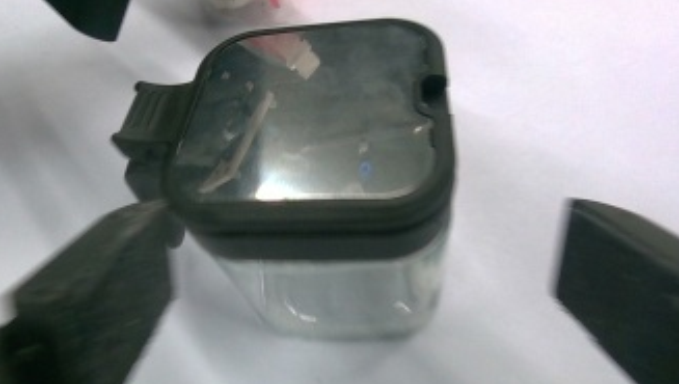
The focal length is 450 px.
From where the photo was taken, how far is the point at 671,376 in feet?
0.225

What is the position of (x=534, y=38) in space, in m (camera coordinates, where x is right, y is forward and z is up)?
(0.108, 0.254, 0.086)

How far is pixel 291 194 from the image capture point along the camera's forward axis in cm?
10.7

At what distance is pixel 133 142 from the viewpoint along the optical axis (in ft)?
0.438

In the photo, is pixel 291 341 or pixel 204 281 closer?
pixel 291 341

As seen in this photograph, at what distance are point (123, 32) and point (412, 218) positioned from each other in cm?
29.5

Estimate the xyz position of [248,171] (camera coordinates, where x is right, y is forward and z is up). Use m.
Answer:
(-0.023, 0.113, 0.005)

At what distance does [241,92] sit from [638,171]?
171 mm

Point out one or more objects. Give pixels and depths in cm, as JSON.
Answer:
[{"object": "container", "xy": [335, 156], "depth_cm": 11.2}]

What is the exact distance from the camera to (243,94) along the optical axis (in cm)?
13.0

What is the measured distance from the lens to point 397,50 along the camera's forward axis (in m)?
0.132

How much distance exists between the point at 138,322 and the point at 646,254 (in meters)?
0.082

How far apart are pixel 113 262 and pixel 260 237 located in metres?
0.041

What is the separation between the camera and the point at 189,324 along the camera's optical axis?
0.597 feet

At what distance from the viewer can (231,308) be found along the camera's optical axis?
184 millimetres

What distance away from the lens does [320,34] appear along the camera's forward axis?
0.461ft

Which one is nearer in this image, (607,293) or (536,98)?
(607,293)

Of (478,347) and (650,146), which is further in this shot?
(650,146)
